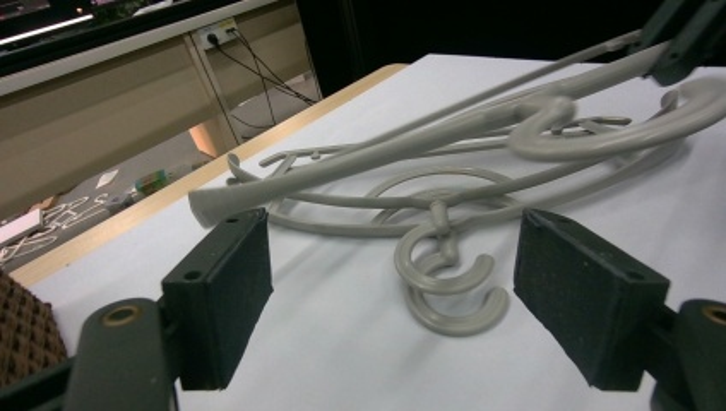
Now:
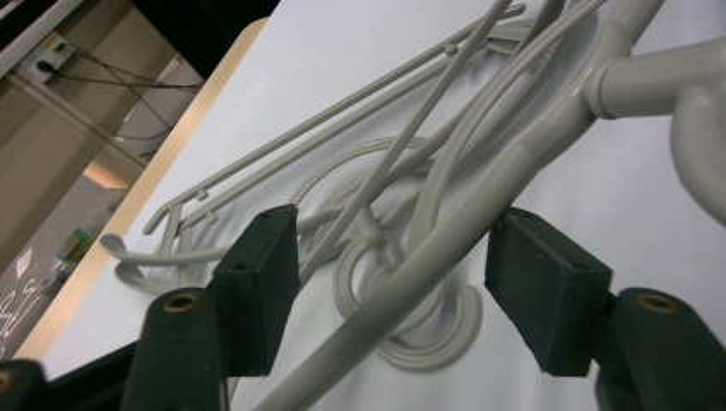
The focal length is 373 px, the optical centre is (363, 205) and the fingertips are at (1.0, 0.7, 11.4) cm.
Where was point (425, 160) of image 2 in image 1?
[503, 194]
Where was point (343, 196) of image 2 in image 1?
[427, 196]
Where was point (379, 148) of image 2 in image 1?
[469, 173]
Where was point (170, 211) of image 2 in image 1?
[286, 157]
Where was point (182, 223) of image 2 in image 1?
[291, 169]
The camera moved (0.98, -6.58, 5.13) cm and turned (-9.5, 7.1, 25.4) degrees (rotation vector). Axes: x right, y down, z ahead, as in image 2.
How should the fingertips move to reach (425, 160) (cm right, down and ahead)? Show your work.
Same point in image 1: (503, 194)
Lens distortion: small
Without the rotation = (503, 194) rotated by (9.5, -7.1, -25.4) degrees = (426, 85)
Parallax in y = 85 - 160 = -75 px
Pixels from centre = 85 - 205 = -120 px
Depth = (focal length × move down - pixels from centre × move ahead) / parallax = (373 × (-6.58) - (-120) × 5.13) / (-75) = (-2454.34 - (-615.6)) / (-75) = -1838.74 / (-75) = 24.5 cm
Right of the camera = (x - centre x) × depth / focal length = (425 - 363) × 24.5 / 373 = 4.1 cm
Down from the camera = (y - centre y) × depth / focal length = (160 - 205) × 24.5 / 373 = -3.0 cm
Offset = (right, down, depth) - fingertips = (4.1, -3.0, 24.5) - (1.0, 0.7, 11.4) = (3.1, -3.7, 13.1) cm
Between the fingers? no
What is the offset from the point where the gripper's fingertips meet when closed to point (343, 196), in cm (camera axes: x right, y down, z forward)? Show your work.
Same point in image 1: (427, 196)
Lens distortion: small
Without the rotation = (427, 196) rotated by (9.5, -7.1, -25.4) degrees = (359, 119)
Parallax in y = 119 - 196 = -77 px
Pixels from centre = 119 - 205 = -86 px
Depth = (focal length × move down - pixels from centre × move ahead) / parallax = (373 × (-6.58) - (-86) × 5.13) / (-77) = (-2454.34 - (-441.18)) / (-77) = -2013.16 / (-77) = 26.1 cm
Right of the camera = (x - centre x) × depth / focal length = (343 - 363) × 26.1 / 373 = -1.4 cm
Down from the camera = (y - centre y) × depth / focal length = (196 - 205) × 26.1 / 373 = -0.6 cm
Offset = (right, down, depth) - fingertips = (-1.4, -0.6, 26.1) - (1.0, 0.7, 11.4) = (-2.4, -1.3, 14.7) cm
Between the fingers? no
